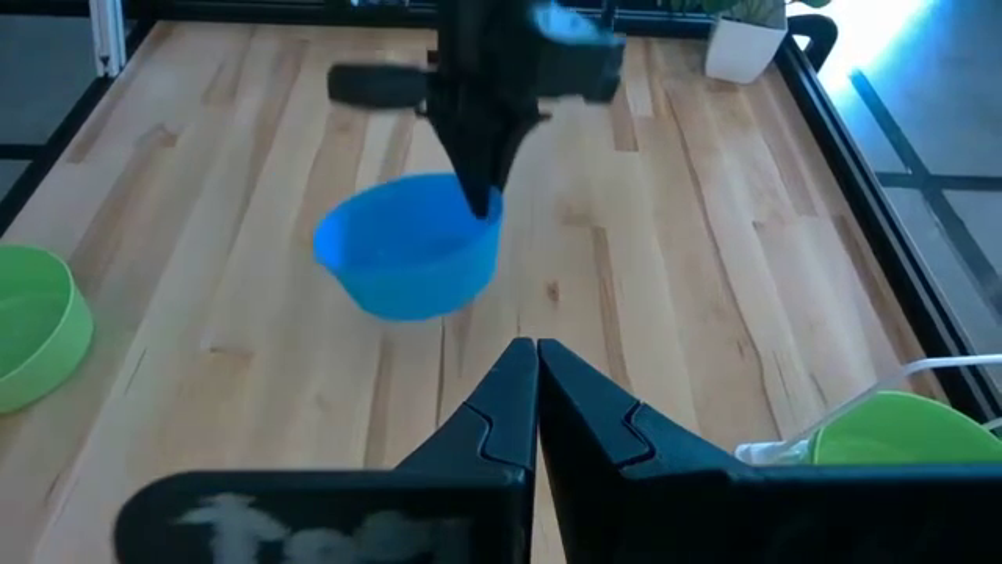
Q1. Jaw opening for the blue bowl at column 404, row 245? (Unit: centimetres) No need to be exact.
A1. 11 centimetres

